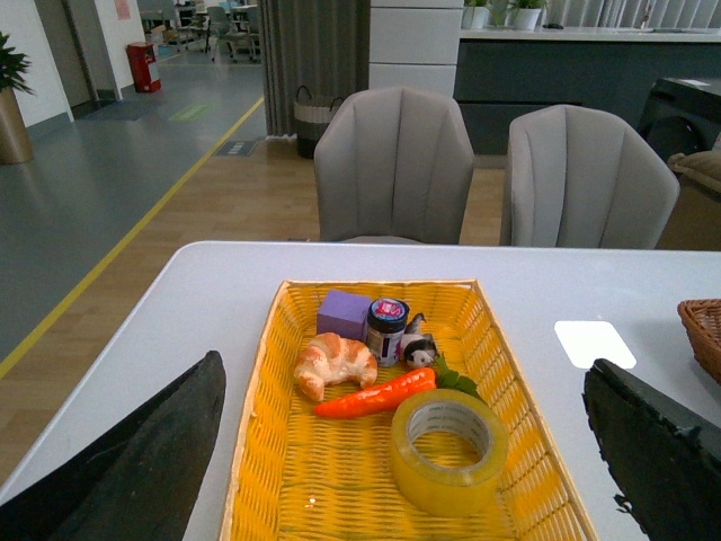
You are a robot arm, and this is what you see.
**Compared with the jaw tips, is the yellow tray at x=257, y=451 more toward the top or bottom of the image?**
Bottom.

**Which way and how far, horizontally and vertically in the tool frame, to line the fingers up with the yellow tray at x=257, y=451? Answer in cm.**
10.1cm left; 27.0cm down.

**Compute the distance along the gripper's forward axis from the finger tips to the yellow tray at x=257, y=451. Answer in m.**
0.194m.

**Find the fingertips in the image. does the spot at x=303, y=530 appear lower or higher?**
Lower.

